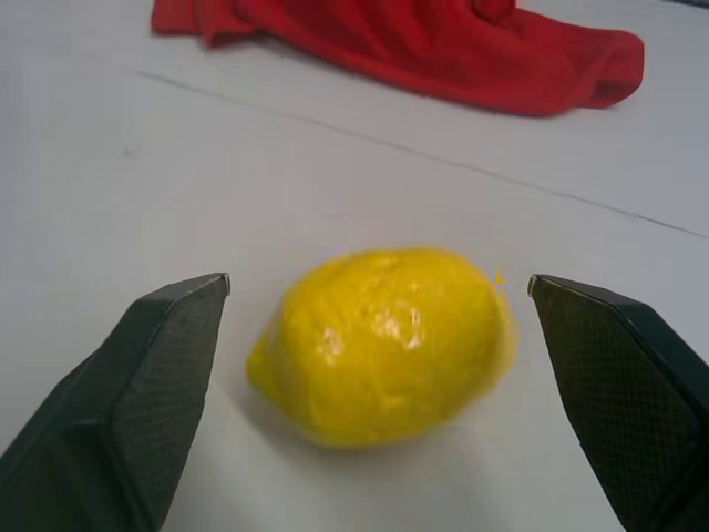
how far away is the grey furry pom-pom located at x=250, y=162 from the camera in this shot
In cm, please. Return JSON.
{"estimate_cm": null}
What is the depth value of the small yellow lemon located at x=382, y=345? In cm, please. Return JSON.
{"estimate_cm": 10.3}
